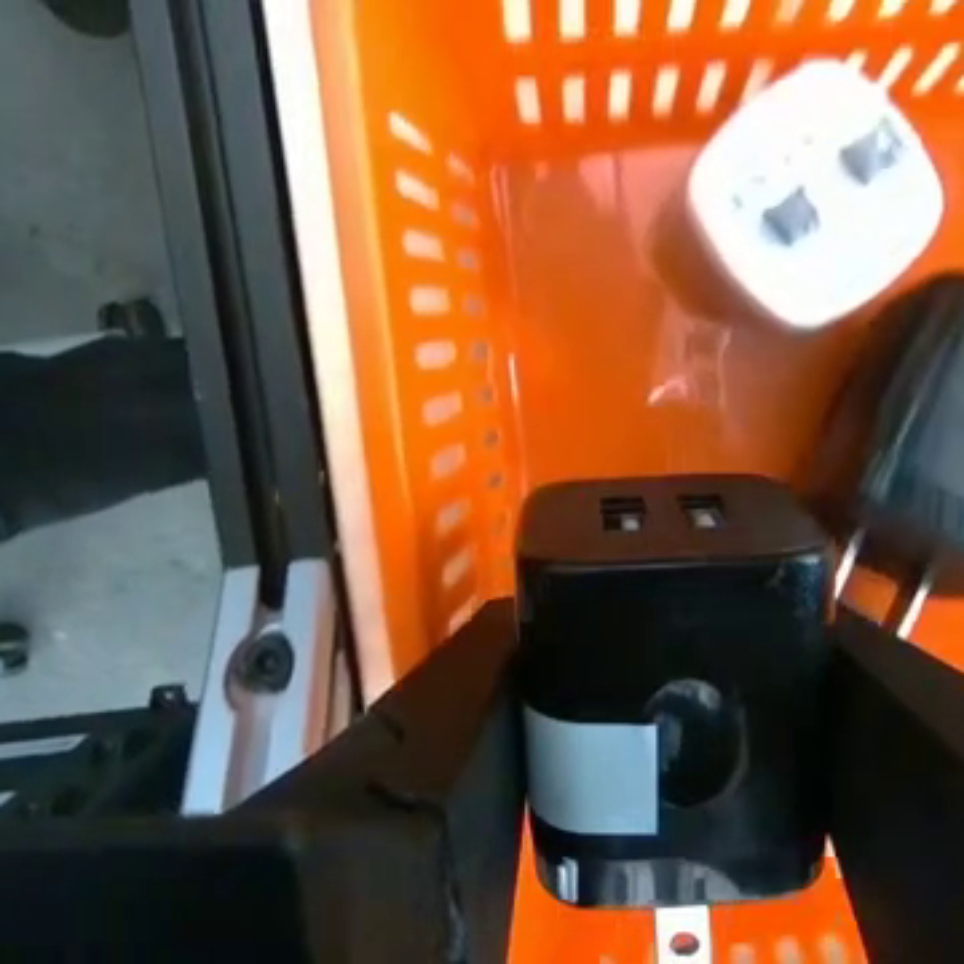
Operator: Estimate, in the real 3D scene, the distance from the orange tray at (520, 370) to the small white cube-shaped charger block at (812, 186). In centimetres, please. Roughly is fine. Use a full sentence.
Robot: The straight-line distance between the orange tray at (520, 370) and the small white cube-shaped charger block at (812, 186) is 6 cm.
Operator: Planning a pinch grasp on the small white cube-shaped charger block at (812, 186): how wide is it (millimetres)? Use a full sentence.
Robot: Measured across, the small white cube-shaped charger block at (812, 186) comes to 32 mm.
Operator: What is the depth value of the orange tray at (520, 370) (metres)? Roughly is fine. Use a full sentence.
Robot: Looking through the camera, the orange tray at (520, 370) is about 0.15 m away.
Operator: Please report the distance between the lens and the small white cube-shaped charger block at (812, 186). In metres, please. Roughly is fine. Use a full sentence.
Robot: From the lens, the small white cube-shaped charger block at (812, 186) is about 0.12 m away.
